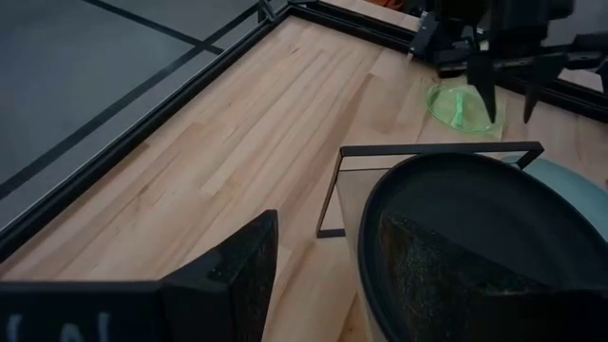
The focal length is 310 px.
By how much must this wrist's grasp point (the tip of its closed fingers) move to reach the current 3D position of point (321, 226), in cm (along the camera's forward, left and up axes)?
(31.9, -1.2, -5.4)

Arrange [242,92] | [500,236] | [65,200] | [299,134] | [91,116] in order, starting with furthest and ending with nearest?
[91,116] > [242,92] > [299,134] > [65,200] > [500,236]

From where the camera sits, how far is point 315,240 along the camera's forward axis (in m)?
0.415

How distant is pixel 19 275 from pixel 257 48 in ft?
1.806

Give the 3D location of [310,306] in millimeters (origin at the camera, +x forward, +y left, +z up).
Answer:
(365, -5, -157)

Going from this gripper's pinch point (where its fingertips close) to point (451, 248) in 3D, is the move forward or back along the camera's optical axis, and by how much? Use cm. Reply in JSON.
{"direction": "back", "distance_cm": 3.3}

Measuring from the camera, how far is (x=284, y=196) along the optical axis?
0.453 m

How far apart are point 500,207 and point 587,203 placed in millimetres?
362

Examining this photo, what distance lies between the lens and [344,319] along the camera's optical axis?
0.360 metres

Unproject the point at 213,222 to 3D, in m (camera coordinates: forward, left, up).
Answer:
(0.417, 0.125, -0.066)

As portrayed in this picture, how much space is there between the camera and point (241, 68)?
621mm

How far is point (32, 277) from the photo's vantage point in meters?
0.355

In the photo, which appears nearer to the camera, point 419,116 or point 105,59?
point 419,116

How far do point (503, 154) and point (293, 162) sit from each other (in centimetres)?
28.7

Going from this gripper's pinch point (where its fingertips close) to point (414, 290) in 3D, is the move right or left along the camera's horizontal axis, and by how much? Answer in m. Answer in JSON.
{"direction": "right", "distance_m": 0.019}

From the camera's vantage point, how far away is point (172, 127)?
0.512 metres

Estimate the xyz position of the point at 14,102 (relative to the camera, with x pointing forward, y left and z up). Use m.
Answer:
(1.665, 1.589, 0.394)

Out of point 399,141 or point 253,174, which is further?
point 399,141

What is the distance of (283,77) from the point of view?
616 millimetres

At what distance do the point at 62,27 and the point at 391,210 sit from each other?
9.141ft

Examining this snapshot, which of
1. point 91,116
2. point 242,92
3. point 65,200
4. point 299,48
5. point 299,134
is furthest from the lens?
point 91,116

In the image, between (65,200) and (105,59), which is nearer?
(65,200)

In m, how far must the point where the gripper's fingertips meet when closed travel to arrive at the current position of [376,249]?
0.127

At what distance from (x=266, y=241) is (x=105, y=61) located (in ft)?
7.809

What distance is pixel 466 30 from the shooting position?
0.651m

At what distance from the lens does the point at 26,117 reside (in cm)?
161.3

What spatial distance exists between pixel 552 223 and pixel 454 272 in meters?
0.253
